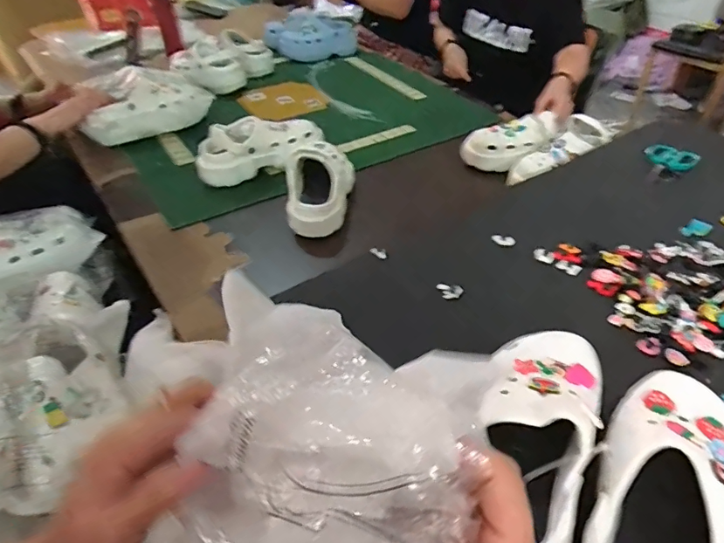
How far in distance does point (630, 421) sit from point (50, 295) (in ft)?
2.666

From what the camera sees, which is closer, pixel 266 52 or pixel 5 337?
pixel 5 337

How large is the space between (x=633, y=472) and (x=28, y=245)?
951 mm

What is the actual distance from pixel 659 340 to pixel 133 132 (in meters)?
1.113

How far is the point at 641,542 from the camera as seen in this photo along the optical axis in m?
0.340

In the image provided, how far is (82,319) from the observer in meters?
0.746

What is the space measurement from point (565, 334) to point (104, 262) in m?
0.872

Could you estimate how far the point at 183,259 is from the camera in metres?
0.841

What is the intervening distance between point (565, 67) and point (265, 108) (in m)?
0.766

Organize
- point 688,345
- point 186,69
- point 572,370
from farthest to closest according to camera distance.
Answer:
point 186,69
point 688,345
point 572,370

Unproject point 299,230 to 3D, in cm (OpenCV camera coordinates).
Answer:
(-10.9, -7.2, 87.6)

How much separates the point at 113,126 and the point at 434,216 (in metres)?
0.709

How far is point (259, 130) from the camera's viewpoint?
102.5cm

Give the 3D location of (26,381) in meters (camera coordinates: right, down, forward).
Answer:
(-0.368, 0.122, 0.572)

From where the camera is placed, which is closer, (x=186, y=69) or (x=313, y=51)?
(x=186, y=69)

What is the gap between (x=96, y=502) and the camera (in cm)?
26.9

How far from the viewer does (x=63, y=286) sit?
2.651 feet

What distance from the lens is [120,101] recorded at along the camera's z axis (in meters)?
1.074

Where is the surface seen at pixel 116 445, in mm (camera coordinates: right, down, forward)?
(-141, 101, 297)

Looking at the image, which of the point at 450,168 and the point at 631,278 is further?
the point at 450,168

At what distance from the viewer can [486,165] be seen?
3.472 feet

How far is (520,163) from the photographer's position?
991 millimetres

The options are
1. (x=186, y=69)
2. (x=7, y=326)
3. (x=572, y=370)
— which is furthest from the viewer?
(x=186, y=69)
